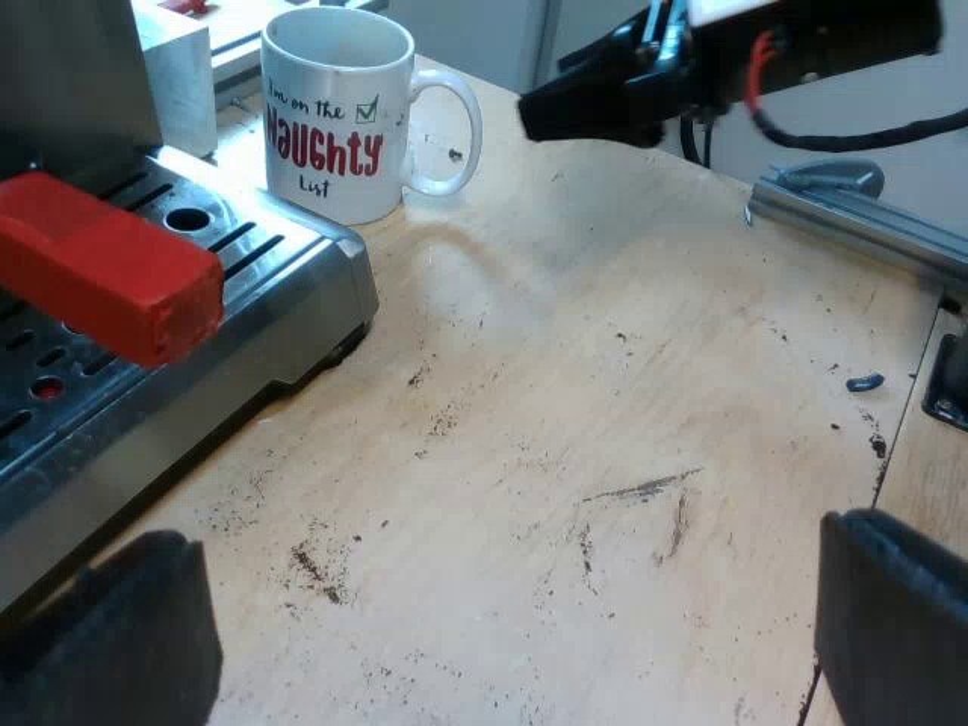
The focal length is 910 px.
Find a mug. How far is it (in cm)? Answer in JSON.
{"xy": [336, 114], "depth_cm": 48.4}
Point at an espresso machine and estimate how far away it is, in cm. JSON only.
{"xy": [61, 77], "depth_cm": 39.2}
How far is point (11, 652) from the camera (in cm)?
8.7
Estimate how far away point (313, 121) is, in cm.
48.7
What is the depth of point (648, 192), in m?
0.612
